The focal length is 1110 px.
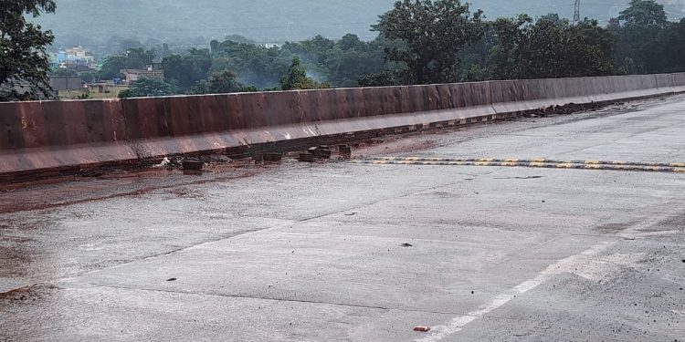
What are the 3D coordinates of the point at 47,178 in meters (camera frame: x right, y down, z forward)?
(-3.80, 0.09, 14.25)

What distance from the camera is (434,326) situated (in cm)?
624

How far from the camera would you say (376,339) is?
597 centimetres

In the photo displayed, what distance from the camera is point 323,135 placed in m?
20.8

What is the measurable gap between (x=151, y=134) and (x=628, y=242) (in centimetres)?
902

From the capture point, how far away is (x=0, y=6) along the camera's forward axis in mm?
33875

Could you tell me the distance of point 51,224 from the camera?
34.3 ft

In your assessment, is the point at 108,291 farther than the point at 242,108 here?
No

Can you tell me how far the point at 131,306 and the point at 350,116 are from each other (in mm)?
15602

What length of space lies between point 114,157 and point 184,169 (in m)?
0.97

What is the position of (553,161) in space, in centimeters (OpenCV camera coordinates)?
(305, -13, 1598)

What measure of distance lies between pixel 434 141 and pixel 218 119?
477 cm

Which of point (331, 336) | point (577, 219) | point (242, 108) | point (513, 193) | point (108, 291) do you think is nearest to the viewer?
point (331, 336)

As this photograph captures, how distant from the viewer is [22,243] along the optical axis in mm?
9391

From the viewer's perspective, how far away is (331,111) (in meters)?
21.6

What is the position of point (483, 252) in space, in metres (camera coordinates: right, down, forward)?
(1.10, 0.63, 8.62)

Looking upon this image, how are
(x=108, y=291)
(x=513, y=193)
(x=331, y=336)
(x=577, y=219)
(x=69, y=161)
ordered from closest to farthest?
(x=331, y=336)
(x=108, y=291)
(x=577, y=219)
(x=513, y=193)
(x=69, y=161)

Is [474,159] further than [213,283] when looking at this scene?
Yes

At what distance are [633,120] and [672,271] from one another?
19621 millimetres

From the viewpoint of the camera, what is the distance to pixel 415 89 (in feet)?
83.6

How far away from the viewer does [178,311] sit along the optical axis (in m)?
6.72

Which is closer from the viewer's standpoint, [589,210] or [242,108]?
[589,210]

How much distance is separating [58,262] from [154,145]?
788cm
